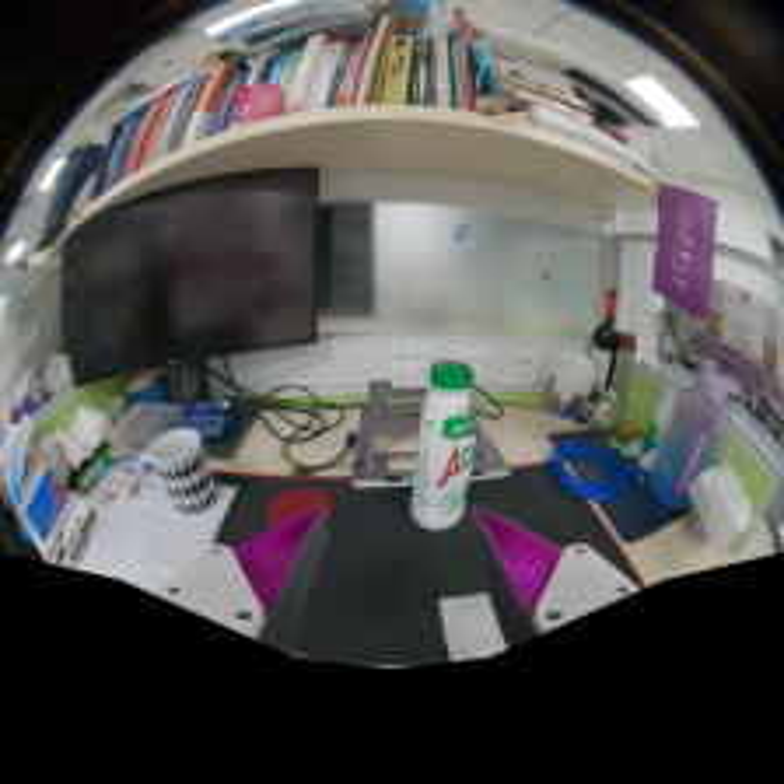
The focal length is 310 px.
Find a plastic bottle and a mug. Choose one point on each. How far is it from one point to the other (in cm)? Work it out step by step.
Plastic bottle: pixel (446, 460), depth ≈ 30.8 cm
Mug: pixel (176, 460), depth ≈ 28.1 cm
Offset across the image ≈ 30.6 cm
Depth offset = 30.8 - 28.1 = 2.7 cm
Straight-line distance = sqrt(offset across the image^2 + depth offset^2) = sqrt(30.6^2 + 2.7^2) = 30.7 cm
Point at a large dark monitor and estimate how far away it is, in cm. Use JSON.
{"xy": [218, 264], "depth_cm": 41.3}
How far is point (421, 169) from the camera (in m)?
0.438
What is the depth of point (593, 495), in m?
0.352
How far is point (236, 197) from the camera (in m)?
0.374
